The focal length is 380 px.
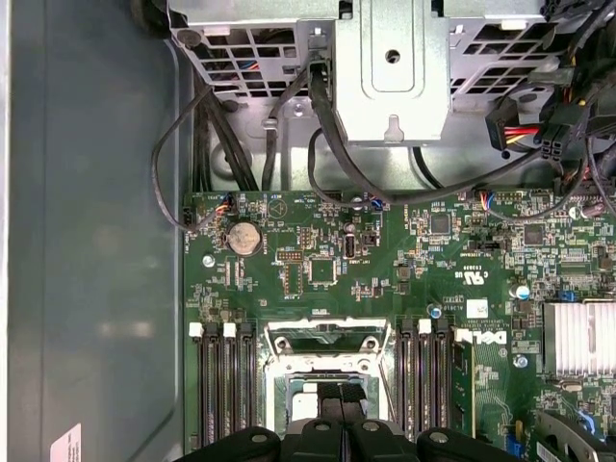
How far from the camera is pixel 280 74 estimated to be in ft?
0.713

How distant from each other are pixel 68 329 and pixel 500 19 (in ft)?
0.701

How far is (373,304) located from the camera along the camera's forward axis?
0.239 meters

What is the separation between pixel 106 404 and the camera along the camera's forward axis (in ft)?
0.521

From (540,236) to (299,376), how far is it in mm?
173

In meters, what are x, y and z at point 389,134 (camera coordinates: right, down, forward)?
(0.034, -0.043, 0.160)

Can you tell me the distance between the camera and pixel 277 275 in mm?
241

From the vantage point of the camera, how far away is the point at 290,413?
23.4 cm

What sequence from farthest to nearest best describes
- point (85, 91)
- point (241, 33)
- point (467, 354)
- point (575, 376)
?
point (575, 376) > point (467, 354) > point (241, 33) > point (85, 91)

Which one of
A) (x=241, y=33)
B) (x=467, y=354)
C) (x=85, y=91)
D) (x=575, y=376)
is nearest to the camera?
(x=85, y=91)

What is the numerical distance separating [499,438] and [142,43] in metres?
0.307

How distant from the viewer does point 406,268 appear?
0.775ft

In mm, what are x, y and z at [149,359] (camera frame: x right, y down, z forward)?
(-84, 65, 201)

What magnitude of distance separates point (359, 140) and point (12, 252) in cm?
12.7

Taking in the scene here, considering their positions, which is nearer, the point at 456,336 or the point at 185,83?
the point at 456,336

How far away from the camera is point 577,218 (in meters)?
0.236

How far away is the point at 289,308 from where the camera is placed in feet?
0.789

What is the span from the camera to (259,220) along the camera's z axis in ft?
0.796

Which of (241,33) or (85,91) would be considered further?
(241,33)

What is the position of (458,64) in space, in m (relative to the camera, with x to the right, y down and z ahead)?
(0.082, -0.093, 0.204)

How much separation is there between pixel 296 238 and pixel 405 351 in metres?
0.098

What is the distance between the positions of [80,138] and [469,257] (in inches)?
8.51

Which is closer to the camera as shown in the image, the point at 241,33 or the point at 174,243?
the point at 241,33
